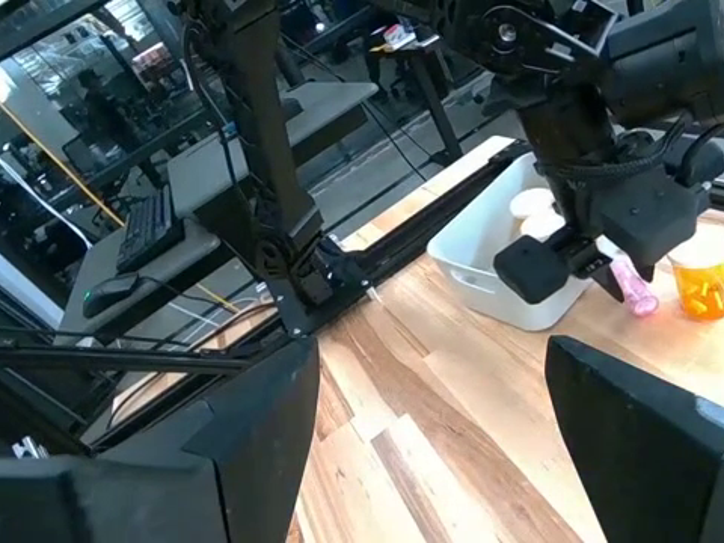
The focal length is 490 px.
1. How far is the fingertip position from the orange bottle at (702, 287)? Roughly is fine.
~0.35 meters
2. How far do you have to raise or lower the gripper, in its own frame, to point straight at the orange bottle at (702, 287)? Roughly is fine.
down by 0.09 meters
